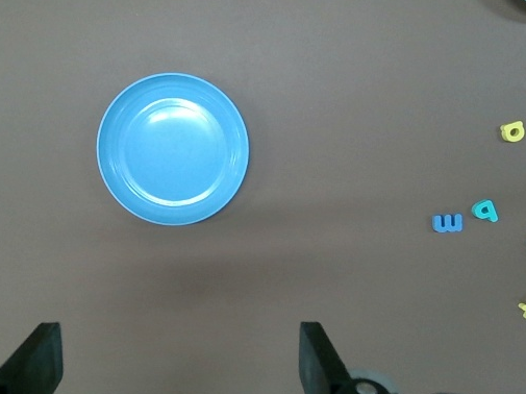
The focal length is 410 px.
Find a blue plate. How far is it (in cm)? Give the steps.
Position in the image: (173, 137)
Edges: (172, 73), (172, 224)
Apparent size = 224 − 73 = 151 px
Actual size ≈ 19.6 cm
Depth = focal length × actual size ÷ apparent size = 410 × 19.6 ÷ 151 = 53.2 cm
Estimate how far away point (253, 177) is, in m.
0.547
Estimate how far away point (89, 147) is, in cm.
55.0
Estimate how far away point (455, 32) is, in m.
0.514
